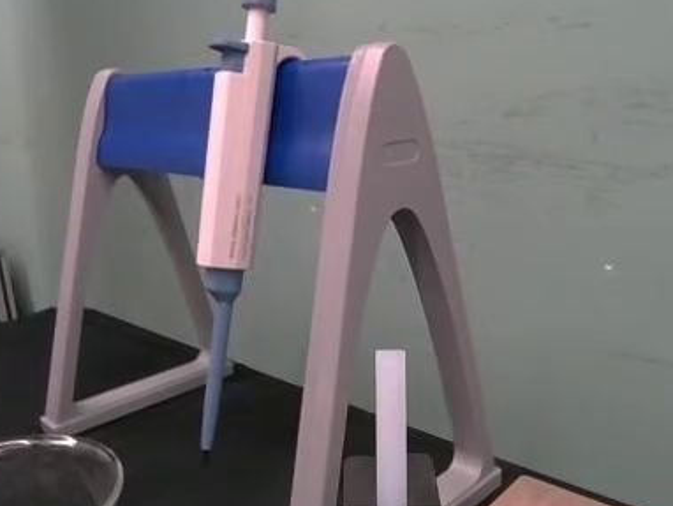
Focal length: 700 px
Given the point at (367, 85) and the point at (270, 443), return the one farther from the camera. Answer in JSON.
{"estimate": "point at (270, 443)"}
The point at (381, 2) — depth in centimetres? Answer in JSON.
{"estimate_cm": 77.5}
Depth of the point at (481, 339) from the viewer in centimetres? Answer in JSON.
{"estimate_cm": 78.7}
